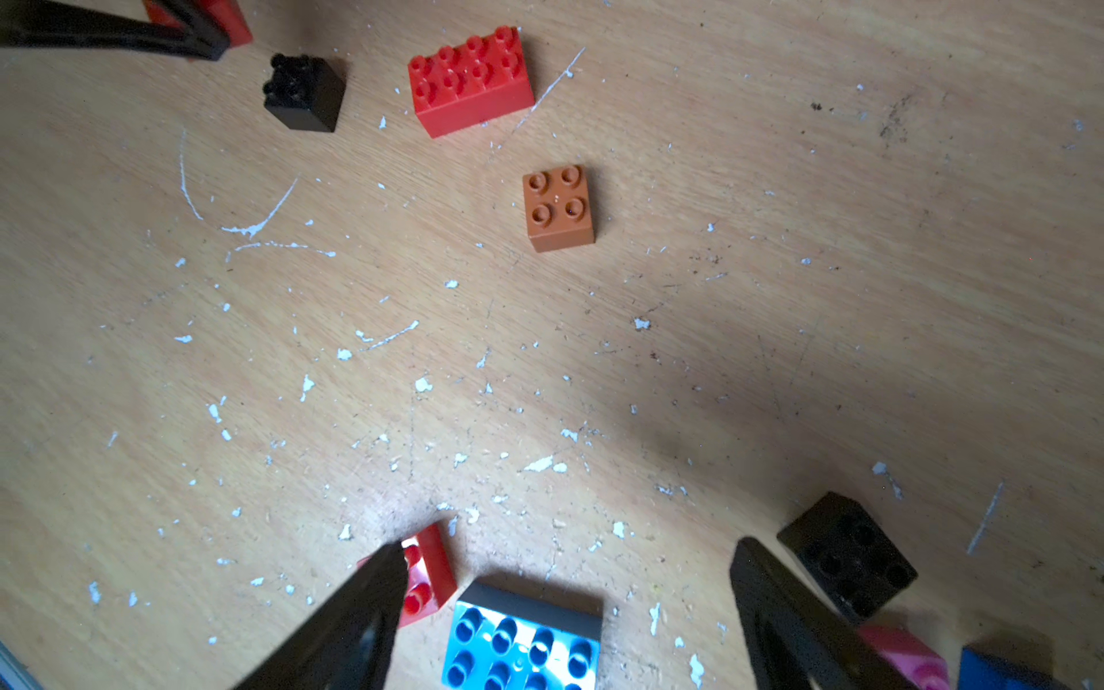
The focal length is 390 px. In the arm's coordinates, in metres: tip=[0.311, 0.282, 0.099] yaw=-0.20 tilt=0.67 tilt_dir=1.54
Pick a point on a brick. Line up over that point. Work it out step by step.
Brick: pixel (558, 195)
Going straight down, the gripper lands at: (585, 495)
Gap right in the picture ≈ -0.012 m
Gap up in the picture ≈ 0.132 m
Picture right, in the arm's axes = (cos(yaw), sin(yaw)) = (cos(-0.20), sin(-0.20)) = (0.980, -0.199)
Picture up, in the arm's axes = (-sin(yaw), cos(yaw)) = (0.199, 0.980)
Move = gap right × picture right + gap up × picture up = -0.012 × (0.980, -0.199) + 0.132 × (0.199, 0.980) = (0.015, 0.132) m
Target = tip + move = (0.311, 0.282) + (0.015, 0.132) = (0.326, 0.414) m
Distance to move = √(0.015² + 0.132²) = 0.133 m
Lined up already (within 0.02 m)? 0.133 ≥ 0.02, so no
